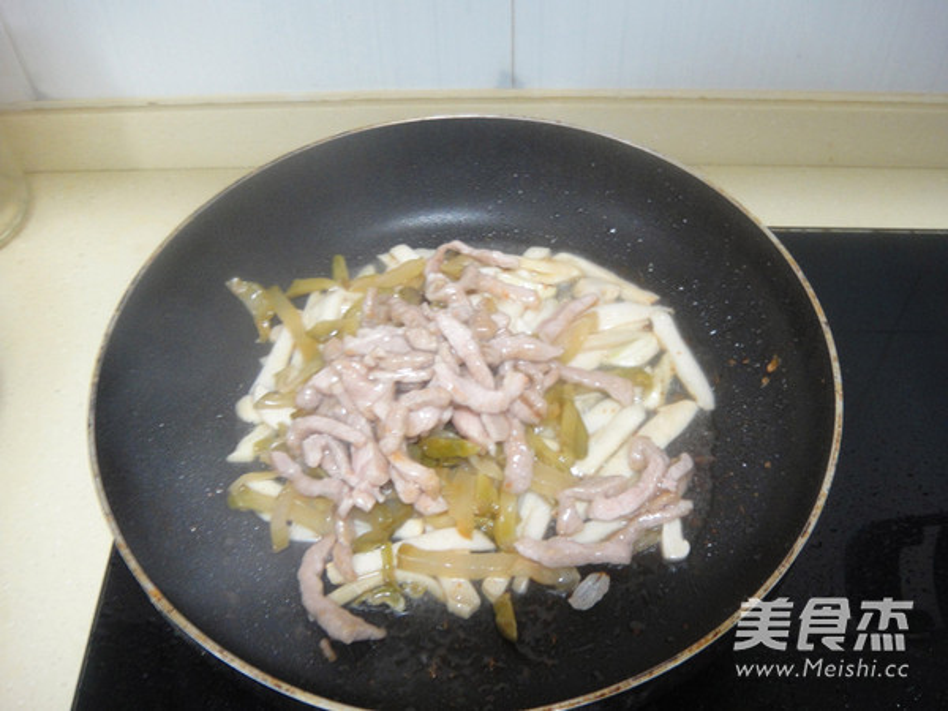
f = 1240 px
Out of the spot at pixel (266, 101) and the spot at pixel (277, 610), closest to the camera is the spot at pixel (277, 610).
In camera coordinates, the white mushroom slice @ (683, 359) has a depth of 51.1 centimeters.
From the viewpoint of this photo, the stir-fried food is 48.0 centimeters away.
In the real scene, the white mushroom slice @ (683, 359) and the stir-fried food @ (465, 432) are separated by 9.9 centimeters, point to point.
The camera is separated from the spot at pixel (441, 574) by 45.4 centimeters.
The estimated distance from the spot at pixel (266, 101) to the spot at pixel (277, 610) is 25.4 centimeters.
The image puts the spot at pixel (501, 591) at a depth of 45.2 centimeters.
